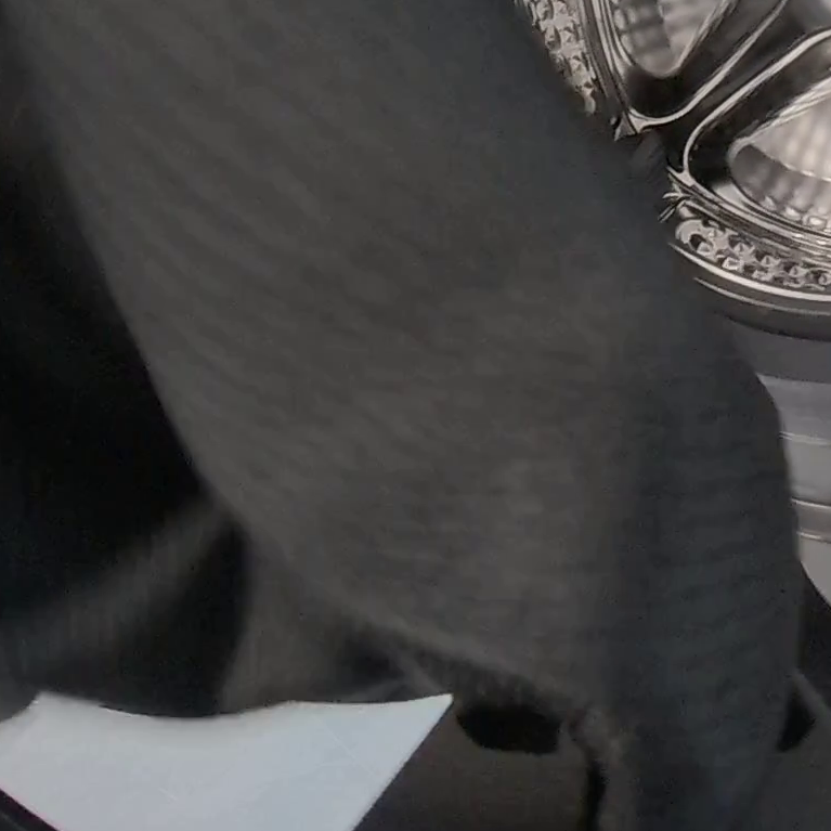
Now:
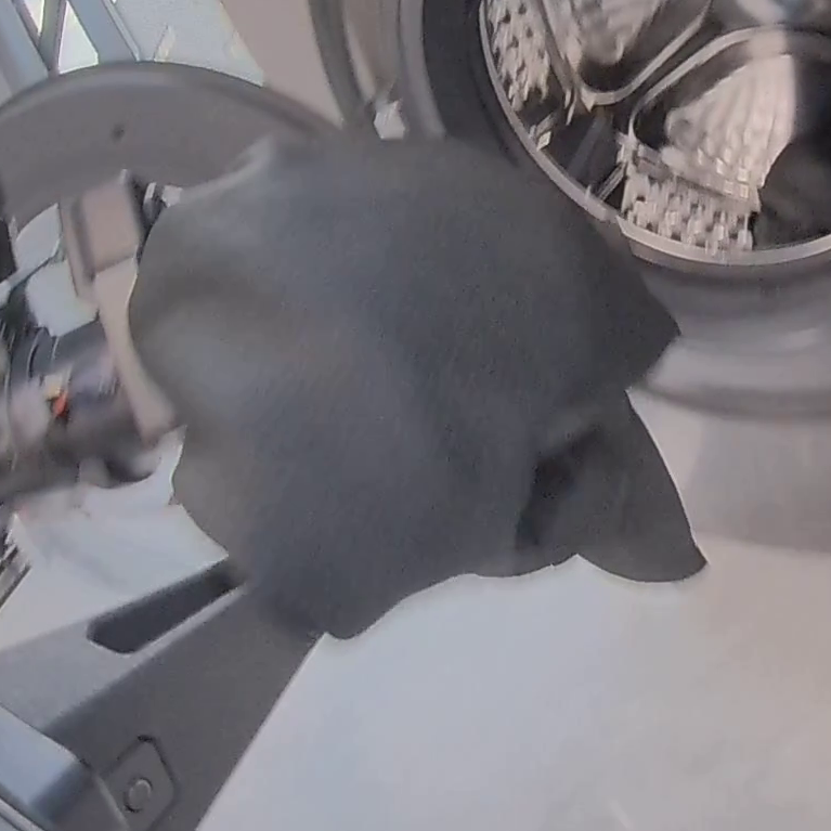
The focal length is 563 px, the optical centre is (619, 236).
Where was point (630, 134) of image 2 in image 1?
[684, 165]
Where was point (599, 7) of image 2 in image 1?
[655, 3]
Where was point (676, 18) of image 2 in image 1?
[748, 19]
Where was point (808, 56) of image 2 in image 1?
out of view
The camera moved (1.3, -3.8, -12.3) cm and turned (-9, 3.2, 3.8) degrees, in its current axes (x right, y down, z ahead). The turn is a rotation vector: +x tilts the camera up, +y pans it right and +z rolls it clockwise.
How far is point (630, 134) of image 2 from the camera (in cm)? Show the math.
In image 1: (684, 165)
Lens distortion: small
With the camera's turn undone = (684, 165) rotated by (9, -3.2, -3.8) degrees = (646, 70)
Parallax in y = 70 − 134 = -64 px
Pixels from centre = 70 − 236 = -166 px
Depth = (focal length × move down − pixels from centre × move ahead) ÷ parallax = (563 × (-3.8) − (-166) × (-12.3)) ÷ (-64) = (-2139.4 − 2041.8) ÷ (-64) = -4181.2 ÷ (-64) = 65.3 cm
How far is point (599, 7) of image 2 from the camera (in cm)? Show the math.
In image 1: (655, 3)
Lens distortion: too large to triangulate
Depth by eye ≈ 58.4 cm
